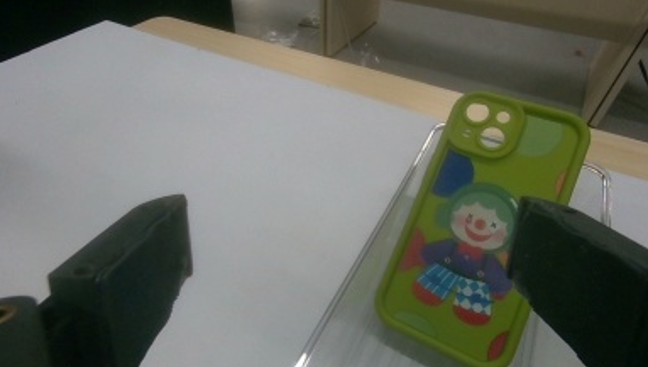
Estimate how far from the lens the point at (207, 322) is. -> The z-distance from the camera to the point at (207, 322) is 22.6 cm.
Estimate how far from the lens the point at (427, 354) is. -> The z-distance from the camera to the point at (427, 354) is 21.3 cm.
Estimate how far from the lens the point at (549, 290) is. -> The z-distance from the camera to the point at (549, 290) is 8.1 cm.
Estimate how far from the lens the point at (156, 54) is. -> The z-distance from the camera to the point at (156, 54) is 47.8 cm.
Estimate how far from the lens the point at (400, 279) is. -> The z-distance from the camera to the point at (400, 279) is 21.8 cm.
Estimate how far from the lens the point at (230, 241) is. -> The z-distance from the camera to the point at (230, 241) is 27.0 cm.
